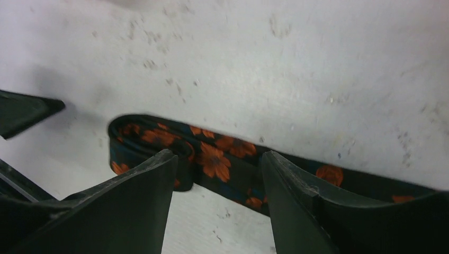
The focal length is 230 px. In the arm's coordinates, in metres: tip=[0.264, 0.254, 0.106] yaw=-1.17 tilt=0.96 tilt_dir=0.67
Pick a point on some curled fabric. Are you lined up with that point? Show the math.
Curled fabric: at (220, 159)
Spot straight below the gripper: (248, 148)
Error right in the image ~ -0.027 m
Error up in the image ~ -0.010 m
Image right, in the arm's axes = (cos(yaw), sin(yaw)) = (cos(-1.17), sin(-1.17)) = (0.390, -0.921)
Image up, in the arm's axes = (-sin(yaw), cos(yaw)) = (0.921, 0.390)
Move = error right * image right + error up * image up = -0.027 * (0.390, -0.921) + (-0.010) * (0.921, 0.390) = (-0.020, 0.021) m
New position = tip + move = (0.264, 0.254) + (-0.020, 0.021) = (0.244, 0.275) m
Length of the move = sqrt((-0.020)**2 + 0.021**2) = 0.029 m
Lined up (within 0.02 m)? 0.029 >= 0.02, so no
